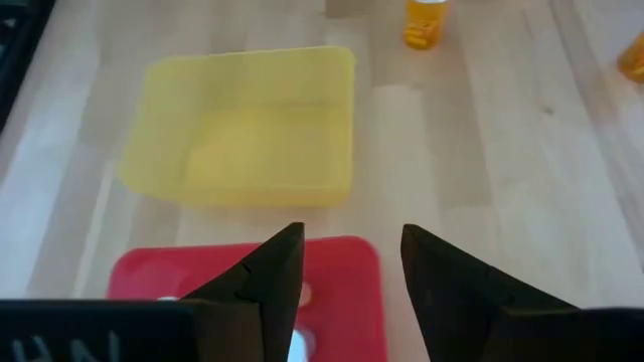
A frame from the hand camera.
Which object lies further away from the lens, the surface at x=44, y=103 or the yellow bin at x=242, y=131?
Of the two, the surface at x=44, y=103 and the yellow bin at x=242, y=131, the farther is the surface at x=44, y=103.
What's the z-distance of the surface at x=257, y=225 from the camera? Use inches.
Measured from the camera, the surface at x=257, y=225 is 11.5in away.
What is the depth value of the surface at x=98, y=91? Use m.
The surface at x=98, y=91 appears at a camera distance of 0.381m.
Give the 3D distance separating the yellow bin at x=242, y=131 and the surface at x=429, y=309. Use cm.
Measured in 3D, the distance from the yellow bin at x=242, y=131 to the surface at x=429, y=309 is 28.4cm.
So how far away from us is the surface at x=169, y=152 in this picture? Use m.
From where the picture was taken, the surface at x=169, y=152 is about 0.303m away.
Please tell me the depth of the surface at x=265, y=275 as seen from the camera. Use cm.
Relative to the camera, the surface at x=265, y=275 sits at a depth of 7.0cm.
